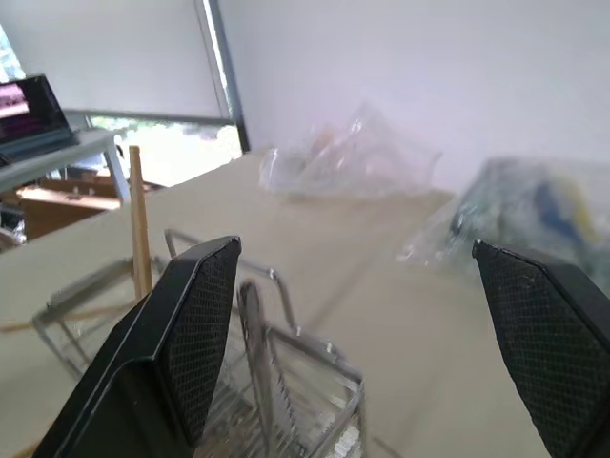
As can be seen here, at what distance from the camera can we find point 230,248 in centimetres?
9.4

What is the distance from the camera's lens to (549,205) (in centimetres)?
42.1

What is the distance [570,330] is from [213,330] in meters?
0.07

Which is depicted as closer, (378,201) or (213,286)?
(213,286)

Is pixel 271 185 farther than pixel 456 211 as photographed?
Yes

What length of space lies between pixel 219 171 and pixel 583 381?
80.2cm

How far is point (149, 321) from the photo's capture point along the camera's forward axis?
0.205 ft

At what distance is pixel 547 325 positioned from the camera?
0.07 metres

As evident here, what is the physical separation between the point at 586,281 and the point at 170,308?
0.249 feet

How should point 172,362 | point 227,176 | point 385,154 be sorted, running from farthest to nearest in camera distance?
point 227,176
point 385,154
point 172,362

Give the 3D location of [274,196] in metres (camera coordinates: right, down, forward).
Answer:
(-0.046, -0.060, 0.696)

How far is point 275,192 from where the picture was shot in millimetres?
667

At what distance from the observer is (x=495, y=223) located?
409mm

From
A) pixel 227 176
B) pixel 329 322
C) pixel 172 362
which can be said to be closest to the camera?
pixel 172 362

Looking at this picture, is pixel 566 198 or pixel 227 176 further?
pixel 227 176

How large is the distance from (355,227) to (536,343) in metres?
0.51

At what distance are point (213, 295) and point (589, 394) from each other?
0.227ft

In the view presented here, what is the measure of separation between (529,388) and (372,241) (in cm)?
46.4

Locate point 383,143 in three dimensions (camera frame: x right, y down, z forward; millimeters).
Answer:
(126, -128, 566)

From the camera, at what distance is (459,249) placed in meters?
0.42

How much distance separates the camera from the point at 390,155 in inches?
22.12

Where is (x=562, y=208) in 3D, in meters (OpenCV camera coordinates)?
(0.293, -0.023, 0.414)

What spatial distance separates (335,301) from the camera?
1.400ft
